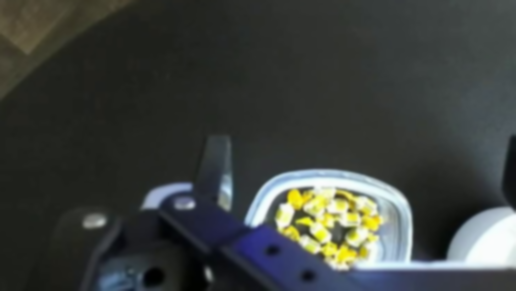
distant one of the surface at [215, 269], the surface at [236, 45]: surface at [236, 45]
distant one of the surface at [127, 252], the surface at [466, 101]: surface at [466, 101]
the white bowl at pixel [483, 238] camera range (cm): 56.1
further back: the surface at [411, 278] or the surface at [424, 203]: surface at [424, 203]
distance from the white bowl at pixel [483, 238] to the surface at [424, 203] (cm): 7.1
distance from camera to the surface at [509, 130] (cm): 58.5
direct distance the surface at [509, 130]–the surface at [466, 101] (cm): 6.6
